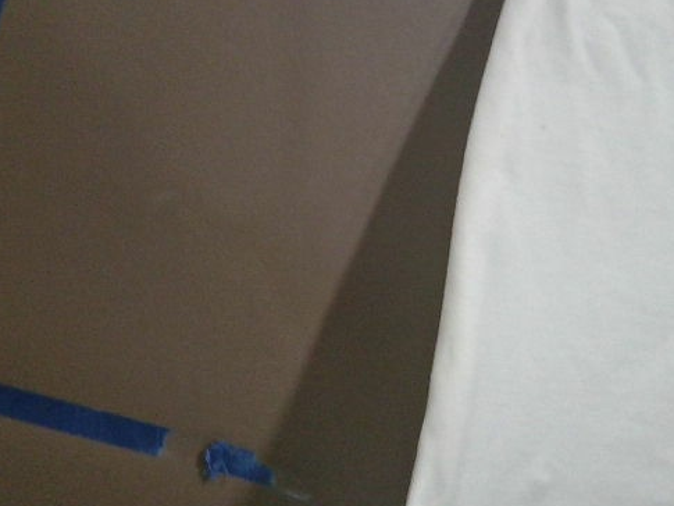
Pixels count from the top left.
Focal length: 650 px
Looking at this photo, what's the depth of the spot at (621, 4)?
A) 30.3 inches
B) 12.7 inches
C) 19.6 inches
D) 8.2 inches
D) 8.2 inches
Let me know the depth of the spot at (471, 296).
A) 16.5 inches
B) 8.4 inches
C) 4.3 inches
B) 8.4 inches
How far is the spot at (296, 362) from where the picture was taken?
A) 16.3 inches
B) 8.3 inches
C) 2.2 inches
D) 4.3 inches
B) 8.3 inches
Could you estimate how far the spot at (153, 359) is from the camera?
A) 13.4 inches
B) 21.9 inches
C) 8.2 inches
C) 8.2 inches
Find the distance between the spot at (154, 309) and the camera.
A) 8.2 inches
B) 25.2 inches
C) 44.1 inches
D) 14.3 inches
A) 8.2 inches
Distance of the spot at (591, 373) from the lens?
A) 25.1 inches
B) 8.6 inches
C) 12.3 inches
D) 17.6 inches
B) 8.6 inches
